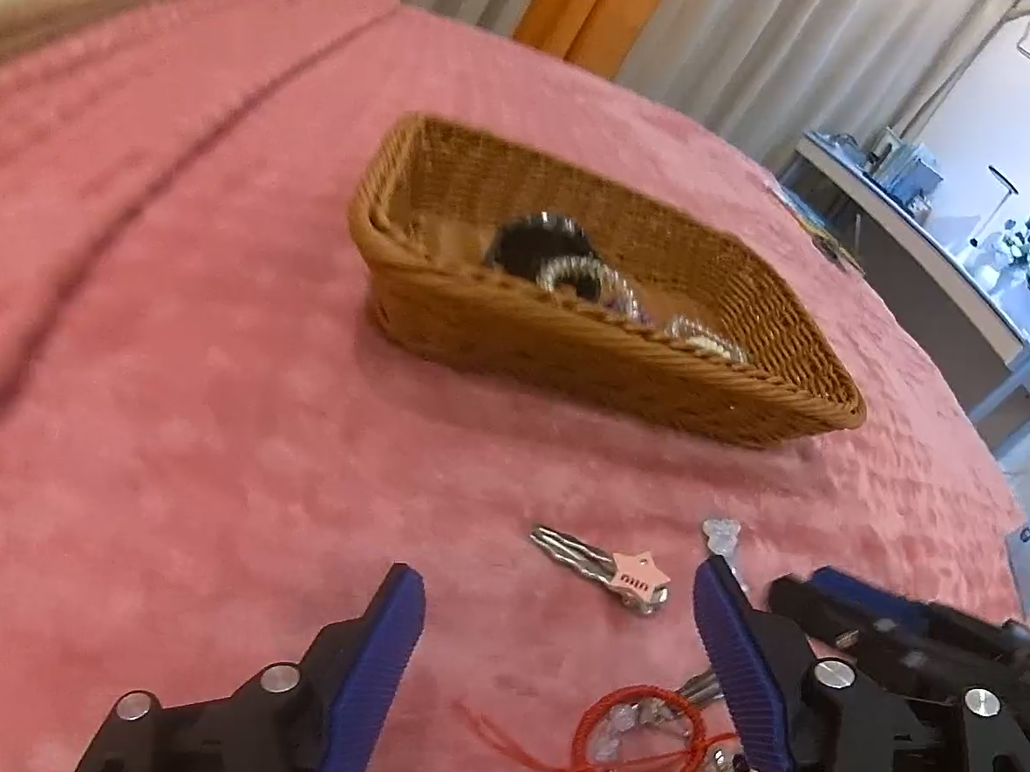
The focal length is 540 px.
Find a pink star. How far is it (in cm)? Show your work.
Pixel: (637, 573)
Endpoints: (613, 559), (661, 586)
Size in pixels = √((661 − 613)² + (586 − 559)²) = 55 px
Real size ≈ 2.1 cm
Distance = focal length × real size ÷ size in pixels = 540 × 2.1 ÷ 55 = 20.6 cm
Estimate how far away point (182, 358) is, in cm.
16.6
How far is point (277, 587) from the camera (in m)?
0.138
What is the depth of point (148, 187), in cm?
19.9
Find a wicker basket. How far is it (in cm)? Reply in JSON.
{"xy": [433, 194], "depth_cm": 30.3}
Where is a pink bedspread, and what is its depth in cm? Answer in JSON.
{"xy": [148, 451], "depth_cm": 13.9}
